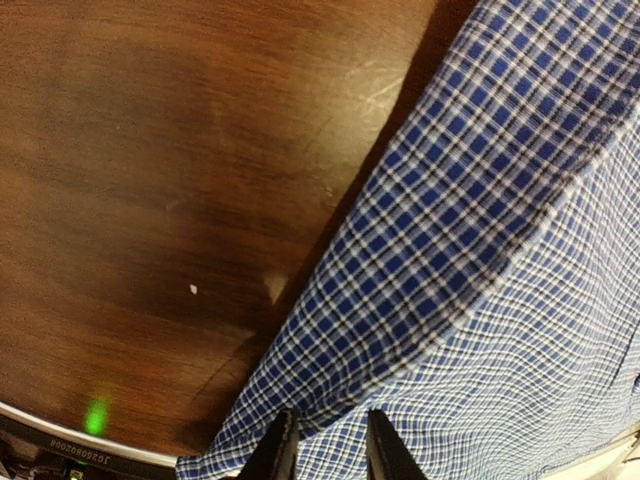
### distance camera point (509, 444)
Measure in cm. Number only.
16.5

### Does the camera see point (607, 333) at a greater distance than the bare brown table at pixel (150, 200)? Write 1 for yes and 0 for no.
1

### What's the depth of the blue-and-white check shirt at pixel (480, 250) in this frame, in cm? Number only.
7.9

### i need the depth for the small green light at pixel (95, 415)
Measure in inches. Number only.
4.6

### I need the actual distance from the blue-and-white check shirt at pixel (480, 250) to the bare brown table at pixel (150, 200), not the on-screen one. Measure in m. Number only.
0.092

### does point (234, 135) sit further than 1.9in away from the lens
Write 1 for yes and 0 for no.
1

